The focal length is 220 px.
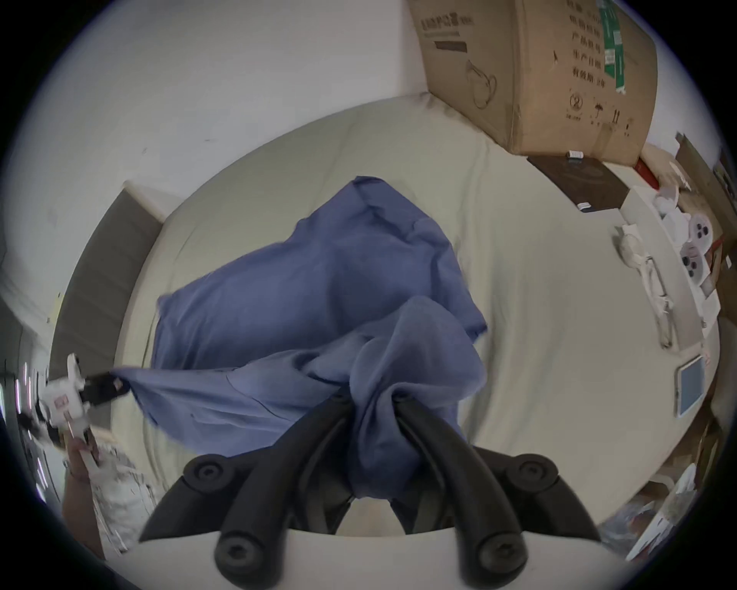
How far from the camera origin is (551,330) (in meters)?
0.17

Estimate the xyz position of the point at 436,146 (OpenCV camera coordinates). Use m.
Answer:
(0.136, -0.297, 0.358)

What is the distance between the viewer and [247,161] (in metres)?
0.65

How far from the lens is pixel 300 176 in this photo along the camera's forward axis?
0.43m

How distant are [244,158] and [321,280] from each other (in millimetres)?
826

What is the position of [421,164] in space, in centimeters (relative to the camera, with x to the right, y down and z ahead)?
(9.6, -23.5, 33.9)

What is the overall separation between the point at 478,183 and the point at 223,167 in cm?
106.5

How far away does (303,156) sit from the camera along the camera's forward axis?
1.596 ft

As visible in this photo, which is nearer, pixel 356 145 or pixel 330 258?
pixel 330 258

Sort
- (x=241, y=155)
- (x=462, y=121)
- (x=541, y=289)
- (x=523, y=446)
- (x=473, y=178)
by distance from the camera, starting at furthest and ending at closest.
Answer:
(x=241, y=155), (x=462, y=121), (x=473, y=178), (x=541, y=289), (x=523, y=446)

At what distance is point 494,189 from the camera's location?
272 mm

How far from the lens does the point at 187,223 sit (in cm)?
58.8

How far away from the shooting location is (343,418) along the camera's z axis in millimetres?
78

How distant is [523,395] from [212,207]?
0.84m

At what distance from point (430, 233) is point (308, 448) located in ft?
0.81

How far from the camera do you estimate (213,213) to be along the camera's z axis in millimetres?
515

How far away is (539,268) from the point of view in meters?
0.20

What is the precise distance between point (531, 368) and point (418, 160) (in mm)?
373

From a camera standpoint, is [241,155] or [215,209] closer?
[215,209]

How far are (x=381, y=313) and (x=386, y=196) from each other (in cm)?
16.8

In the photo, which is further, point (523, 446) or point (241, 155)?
point (241, 155)

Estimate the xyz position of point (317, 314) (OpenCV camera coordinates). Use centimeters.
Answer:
(-6.1, 2.2, 25.4)

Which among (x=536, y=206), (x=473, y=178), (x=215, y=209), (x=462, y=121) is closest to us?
(x=536, y=206)
